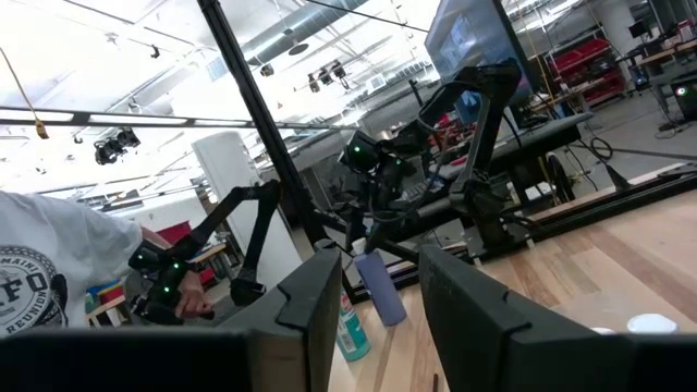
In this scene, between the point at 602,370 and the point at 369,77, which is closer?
the point at 602,370

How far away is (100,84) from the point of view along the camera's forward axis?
3426 millimetres

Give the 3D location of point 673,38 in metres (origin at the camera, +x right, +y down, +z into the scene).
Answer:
(3.883, -1.905, 4.189)

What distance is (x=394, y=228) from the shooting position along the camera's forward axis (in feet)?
2.11

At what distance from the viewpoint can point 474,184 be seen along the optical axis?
0.71 meters

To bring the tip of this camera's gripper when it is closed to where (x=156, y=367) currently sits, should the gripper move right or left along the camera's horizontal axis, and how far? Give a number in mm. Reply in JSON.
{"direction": "left", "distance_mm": 30}

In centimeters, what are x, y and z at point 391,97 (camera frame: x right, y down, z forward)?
(62.6, -145.8, 510.8)

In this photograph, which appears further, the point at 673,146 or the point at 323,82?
the point at 323,82

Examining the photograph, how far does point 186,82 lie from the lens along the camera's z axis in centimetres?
383.5

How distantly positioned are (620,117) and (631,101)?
0.751 feet

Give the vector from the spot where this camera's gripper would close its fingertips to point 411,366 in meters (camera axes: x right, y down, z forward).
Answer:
(0.078, 0.217, 0.384)

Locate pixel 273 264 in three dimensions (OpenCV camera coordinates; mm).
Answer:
(-851, 753, 4043)

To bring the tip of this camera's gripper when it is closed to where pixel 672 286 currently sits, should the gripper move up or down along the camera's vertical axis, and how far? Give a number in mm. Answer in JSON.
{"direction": "down", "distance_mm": 86}

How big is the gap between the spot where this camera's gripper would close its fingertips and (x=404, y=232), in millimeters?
1038

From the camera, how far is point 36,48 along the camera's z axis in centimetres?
272.9

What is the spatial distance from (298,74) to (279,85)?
322 mm

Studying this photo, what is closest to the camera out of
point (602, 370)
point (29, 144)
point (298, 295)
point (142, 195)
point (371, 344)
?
point (602, 370)

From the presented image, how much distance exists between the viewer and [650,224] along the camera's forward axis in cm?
56.6

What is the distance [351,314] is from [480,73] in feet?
1.76

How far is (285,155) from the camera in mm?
802

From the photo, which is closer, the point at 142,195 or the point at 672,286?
the point at 672,286

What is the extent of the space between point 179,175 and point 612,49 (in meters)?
6.17

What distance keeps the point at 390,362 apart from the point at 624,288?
32.9 centimetres

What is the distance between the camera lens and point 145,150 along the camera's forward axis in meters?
4.58

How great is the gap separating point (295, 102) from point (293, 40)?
4.993 ft

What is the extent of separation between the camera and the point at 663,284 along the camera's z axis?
1.389 feet

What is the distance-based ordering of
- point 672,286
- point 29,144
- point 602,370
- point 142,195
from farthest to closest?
point 142,195 → point 29,144 → point 672,286 → point 602,370
